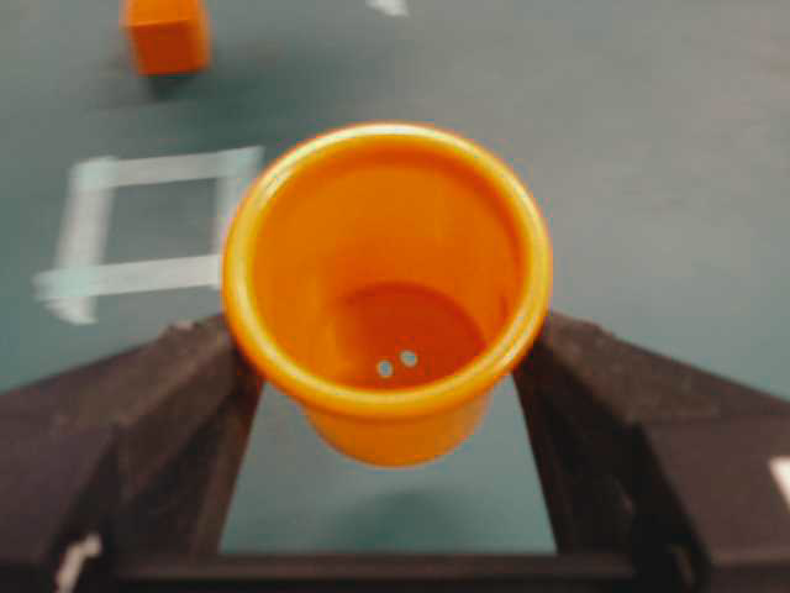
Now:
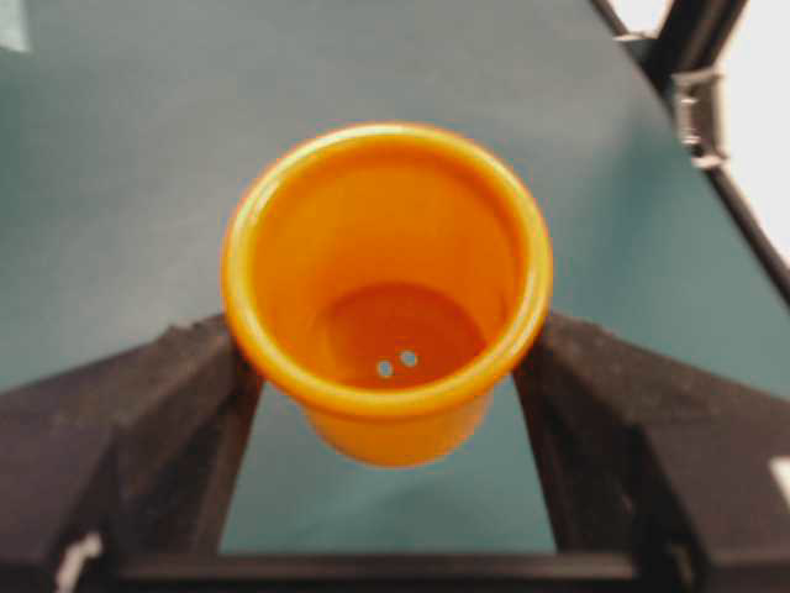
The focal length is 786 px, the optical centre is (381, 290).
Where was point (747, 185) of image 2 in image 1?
out of view
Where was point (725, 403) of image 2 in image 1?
on the gripper
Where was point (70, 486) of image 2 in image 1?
on the gripper
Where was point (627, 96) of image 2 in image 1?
out of view
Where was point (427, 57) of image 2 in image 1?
out of view
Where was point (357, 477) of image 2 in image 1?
hidden
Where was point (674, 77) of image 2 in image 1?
out of view
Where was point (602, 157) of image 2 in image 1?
out of view
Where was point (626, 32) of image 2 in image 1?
out of view
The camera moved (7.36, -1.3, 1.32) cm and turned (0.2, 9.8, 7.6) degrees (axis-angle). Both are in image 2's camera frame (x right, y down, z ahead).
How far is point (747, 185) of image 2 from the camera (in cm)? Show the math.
Match in image 1: out of view, so can't triangulate
Estimated depth: about 28.6 cm
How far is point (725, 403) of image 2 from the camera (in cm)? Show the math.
Match in image 1: it moves with the camera, so can't triangulate
Estimated depth: about 9.9 cm
